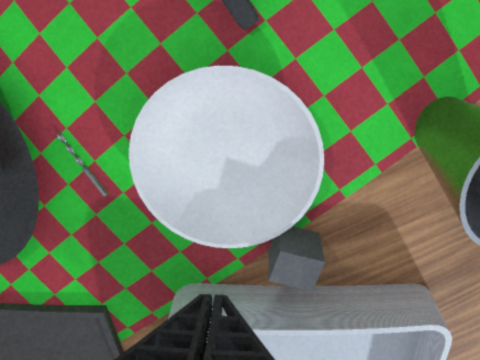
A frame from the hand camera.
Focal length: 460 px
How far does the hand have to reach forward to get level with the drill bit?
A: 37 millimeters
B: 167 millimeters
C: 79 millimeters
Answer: B
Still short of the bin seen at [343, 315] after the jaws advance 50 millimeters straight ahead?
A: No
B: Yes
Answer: B
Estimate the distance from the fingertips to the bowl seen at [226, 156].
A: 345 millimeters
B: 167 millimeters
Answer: B
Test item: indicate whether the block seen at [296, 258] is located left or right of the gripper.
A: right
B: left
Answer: A
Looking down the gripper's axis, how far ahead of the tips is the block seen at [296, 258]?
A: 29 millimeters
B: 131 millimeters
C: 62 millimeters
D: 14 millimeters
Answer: B
